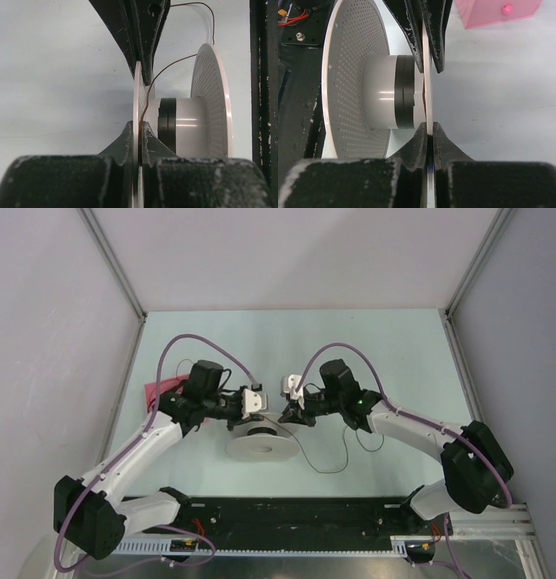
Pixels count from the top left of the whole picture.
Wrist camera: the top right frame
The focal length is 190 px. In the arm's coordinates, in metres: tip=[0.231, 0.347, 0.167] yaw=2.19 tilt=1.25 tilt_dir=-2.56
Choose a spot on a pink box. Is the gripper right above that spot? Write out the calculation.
Pink box: pixel (501, 7)
Going straight down, the gripper lands at: (430, 123)
Gap right in the image ~ 0.136 m
Gap up in the image ~ 0.239 m
Image right, in the arm's axes = (cos(yaw), sin(yaw)) = (cos(2.19), sin(2.19)) = (-0.580, 0.814)
Image up, in the arm's axes = (-sin(yaw), cos(yaw)) = (-0.814, -0.580)
Move = gap right * image right + gap up * image up = 0.136 * (-0.580, 0.814) + 0.239 * (-0.814, -0.580) = (-0.273, -0.028) m
New position = tip + move = (0.231, 0.347) + (-0.273, -0.028) = (-0.042, 0.319) m
Distance to move = sqrt((-0.273)**2 + (-0.028)**2) = 0.274 m
Lined up (within 0.02 m)? 0.274 >= 0.02, so no
